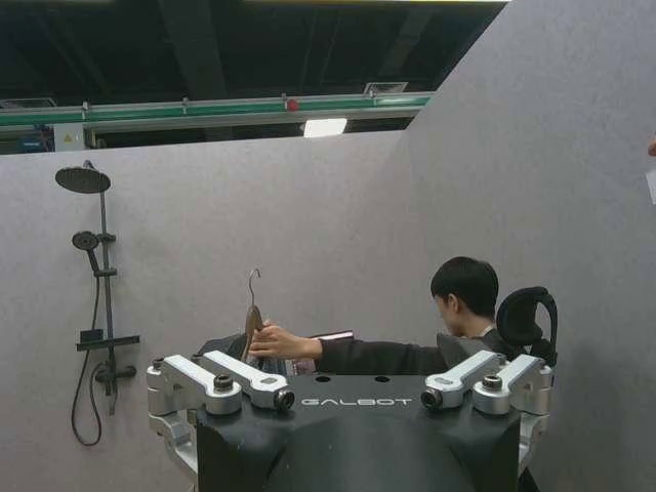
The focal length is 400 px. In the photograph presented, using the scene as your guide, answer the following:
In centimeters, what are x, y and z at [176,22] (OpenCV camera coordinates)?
(-124.5, -193.1, 339.4)

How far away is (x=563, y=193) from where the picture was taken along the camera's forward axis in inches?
54.33

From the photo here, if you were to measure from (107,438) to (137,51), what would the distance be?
4.150m

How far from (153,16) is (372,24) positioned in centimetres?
232.6

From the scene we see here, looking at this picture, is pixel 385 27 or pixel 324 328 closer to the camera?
pixel 324 328

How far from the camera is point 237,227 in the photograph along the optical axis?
2.329 m

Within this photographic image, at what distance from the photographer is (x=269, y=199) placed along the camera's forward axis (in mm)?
2387

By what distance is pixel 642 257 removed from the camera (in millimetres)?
1126

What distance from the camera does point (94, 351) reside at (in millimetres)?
2090

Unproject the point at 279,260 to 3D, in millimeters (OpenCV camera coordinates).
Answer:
(-254, 72, 2337)

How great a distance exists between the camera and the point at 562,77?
4.365ft

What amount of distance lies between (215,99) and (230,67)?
686 millimetres

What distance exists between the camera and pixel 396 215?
8.214 feet

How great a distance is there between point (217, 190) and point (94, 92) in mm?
3884

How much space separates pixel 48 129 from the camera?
3914mm

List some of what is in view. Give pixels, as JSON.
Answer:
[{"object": "hanger", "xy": [251, 318]}]

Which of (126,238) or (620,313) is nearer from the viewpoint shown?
(620,313)

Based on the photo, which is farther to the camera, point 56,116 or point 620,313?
point 56,116
